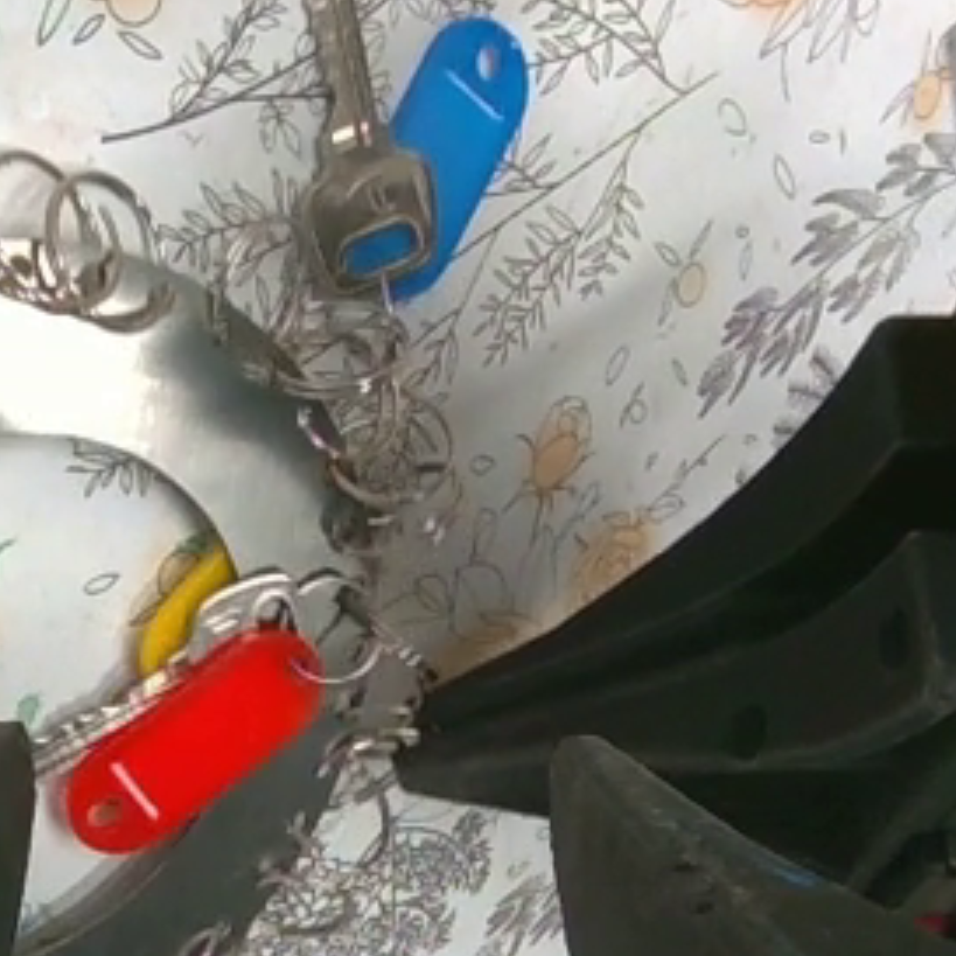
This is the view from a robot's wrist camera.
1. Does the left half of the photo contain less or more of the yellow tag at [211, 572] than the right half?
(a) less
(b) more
(b) more
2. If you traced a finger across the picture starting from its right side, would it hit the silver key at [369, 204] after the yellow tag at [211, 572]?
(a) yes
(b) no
(b) no
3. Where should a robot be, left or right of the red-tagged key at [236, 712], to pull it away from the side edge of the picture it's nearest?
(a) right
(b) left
(a) right
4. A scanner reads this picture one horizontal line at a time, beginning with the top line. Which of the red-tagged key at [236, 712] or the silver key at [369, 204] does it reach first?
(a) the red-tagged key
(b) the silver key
(b) the silver key
